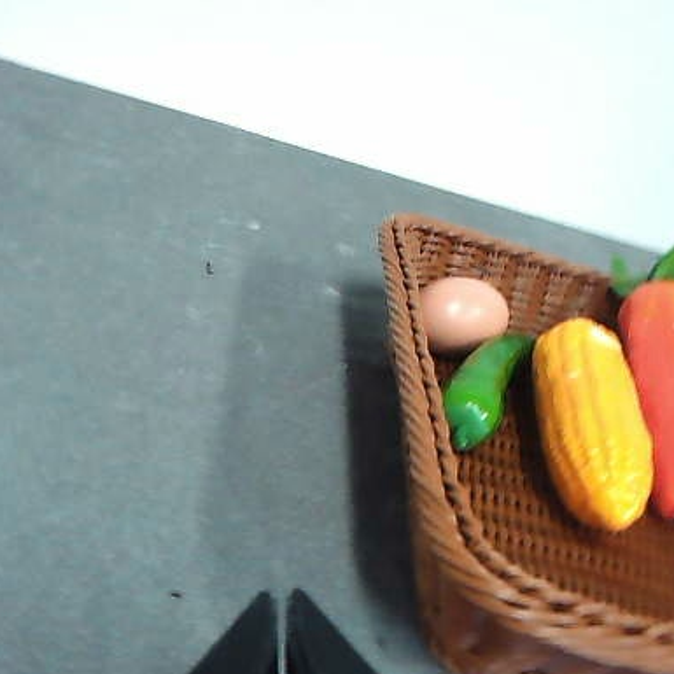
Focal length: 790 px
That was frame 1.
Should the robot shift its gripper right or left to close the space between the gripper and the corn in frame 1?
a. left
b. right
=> b. right
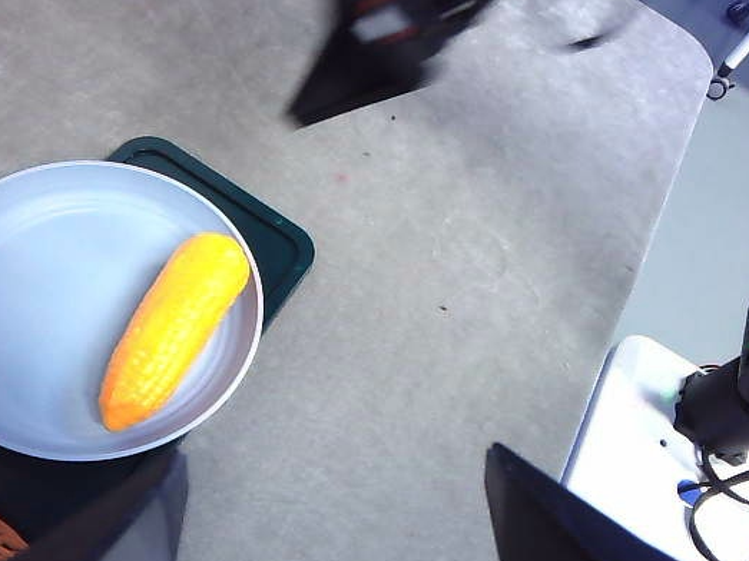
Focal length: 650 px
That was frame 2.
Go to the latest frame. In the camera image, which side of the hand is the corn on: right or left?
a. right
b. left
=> b. left
